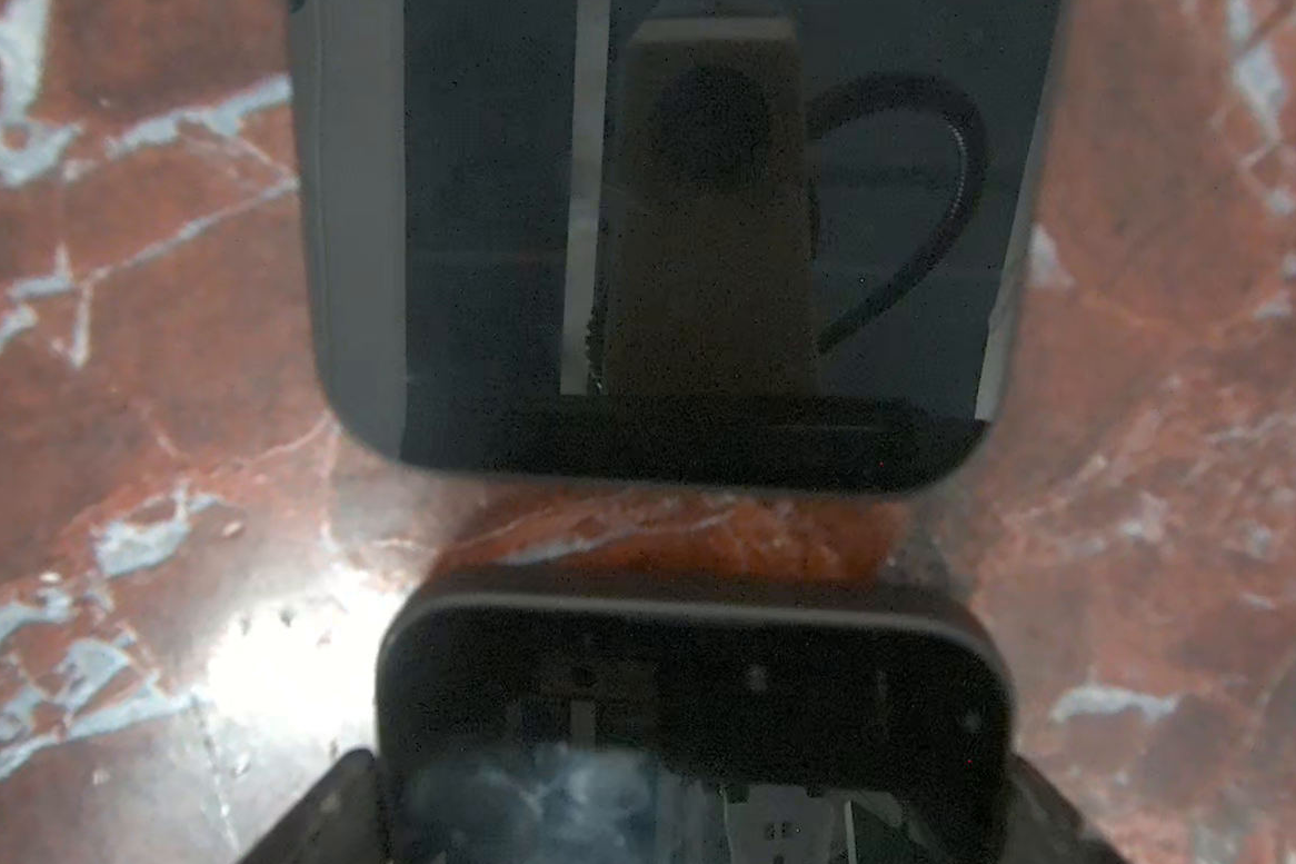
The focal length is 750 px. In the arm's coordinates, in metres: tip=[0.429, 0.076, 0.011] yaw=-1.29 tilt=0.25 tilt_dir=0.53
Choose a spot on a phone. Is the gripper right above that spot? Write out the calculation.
Phone: at (691, 780)
Spot straight below the gripper: (660, 787)
Error right in the image ~ 0.005 m
Error up in the image ~ 0.009 m
Image right, in the arm's axes = (cos(yaw), sin(yaw)) = (cos(-1.29), sin(-1.29)) = (0.277, -0.961)
Image up, in the arm's axes = (-sin(yaw), cos(yaw)) = (0.961, 0.277)
Move = error right * image right + error up * image up = 0.005 * (0.277, -0.961) + 0.009 * (0.961, 0.277) = (0.010, -0.002) m
Target = tip + move = (0.429, 0.076) + (0.010, -0.002) = (0.439, 0.074) m
Length of the move = sqrt(0.010**2 + (-0.002)**2) = 0.010 m
Lined up (within 0.02 m)? 0.010 < 0.02, so yes
